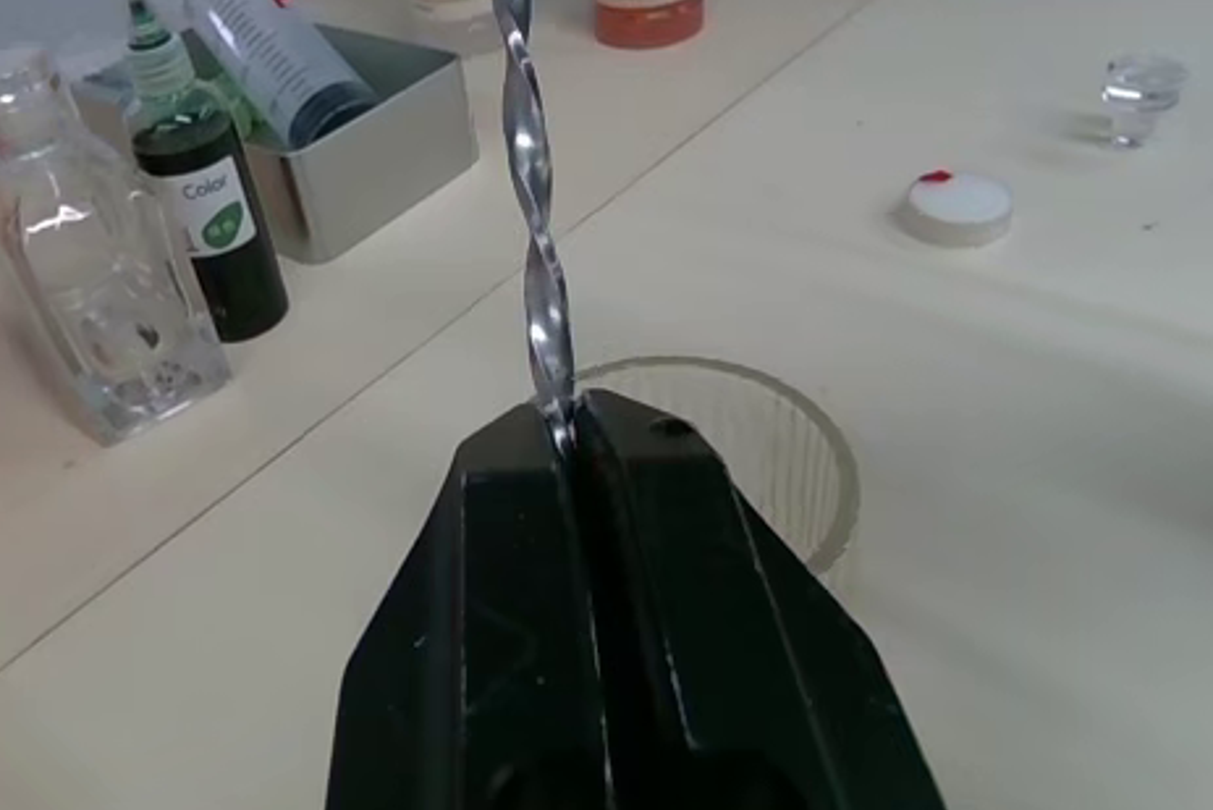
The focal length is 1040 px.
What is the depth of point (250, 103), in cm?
48.9
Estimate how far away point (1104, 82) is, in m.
0.43
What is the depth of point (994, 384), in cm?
32.7
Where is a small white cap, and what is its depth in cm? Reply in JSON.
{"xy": [957, 208], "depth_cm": 39.1}
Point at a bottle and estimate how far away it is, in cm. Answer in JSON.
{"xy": [124, 331], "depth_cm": 35.3}
